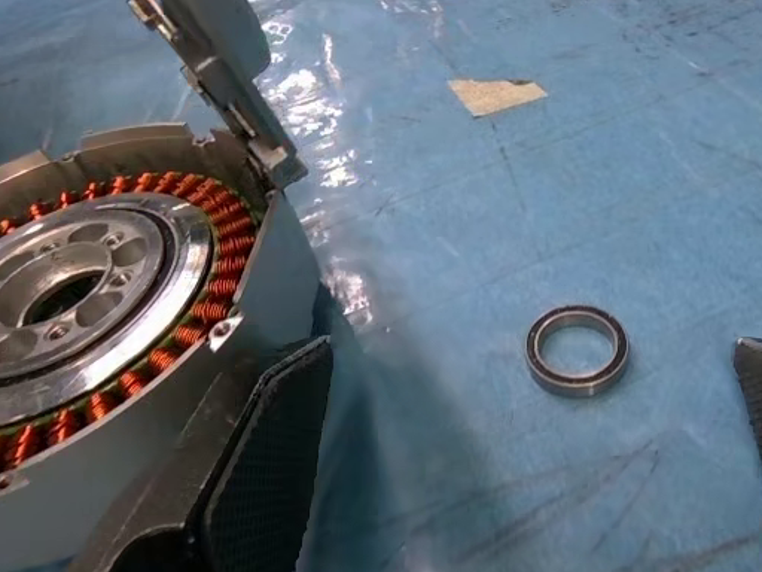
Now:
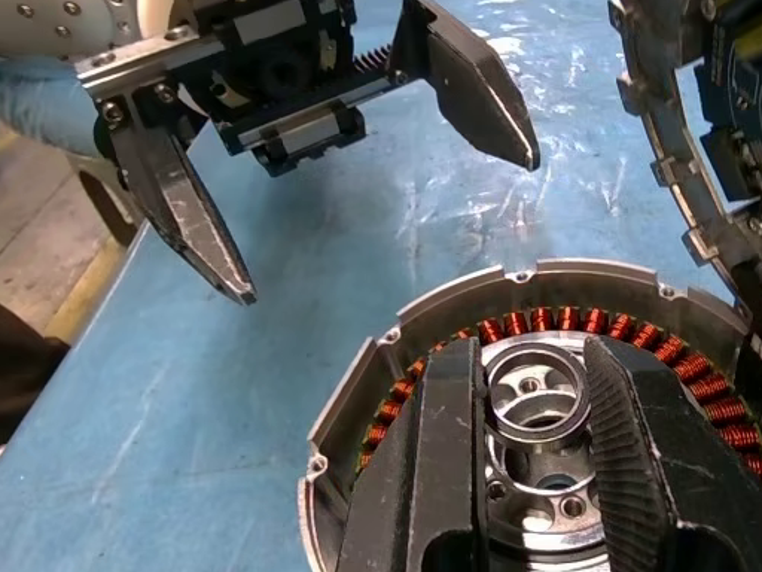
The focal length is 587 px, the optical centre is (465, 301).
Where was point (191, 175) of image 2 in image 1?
out of view
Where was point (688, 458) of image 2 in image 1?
on the gripper
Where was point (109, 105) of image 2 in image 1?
out of view
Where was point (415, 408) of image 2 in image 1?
on the gripper
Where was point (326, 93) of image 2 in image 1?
out of view
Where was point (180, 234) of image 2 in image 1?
out of view
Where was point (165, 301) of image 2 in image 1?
out of view
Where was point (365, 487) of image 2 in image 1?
on the gripper
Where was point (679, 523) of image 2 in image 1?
on the gripper
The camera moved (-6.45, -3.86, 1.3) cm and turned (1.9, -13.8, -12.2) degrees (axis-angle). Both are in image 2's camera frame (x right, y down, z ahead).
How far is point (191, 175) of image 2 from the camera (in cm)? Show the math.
In image 1: out of view, so can't triangulate
Estimated depth ≈ 14.6 cm
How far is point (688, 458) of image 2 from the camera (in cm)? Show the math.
In image 1: it moves with the camera, so can't triangulate
Estimated depth ≈ 6.7 cm
